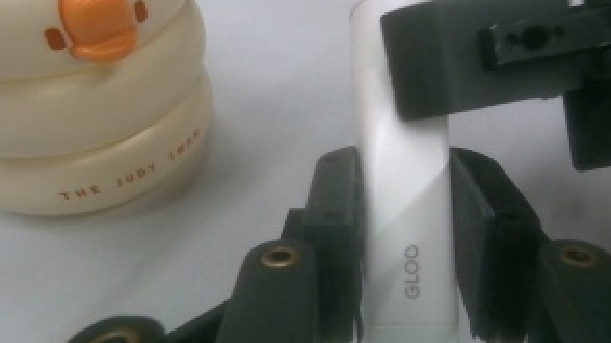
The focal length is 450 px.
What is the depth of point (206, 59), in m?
0.241
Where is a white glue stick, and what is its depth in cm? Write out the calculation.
Pixel: (402, 179)
Edge pixels: (364, 187), (449, 184)
Apparent span = √((449 − 364)² + (187 − 184)²) = 85 px
True span ≈ 1.6 cm
Distance = focal length × true span / apparent span = 450 × 1.6 / 85 = 8.5 cm
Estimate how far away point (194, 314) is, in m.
0.155
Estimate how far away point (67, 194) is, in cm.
15.3
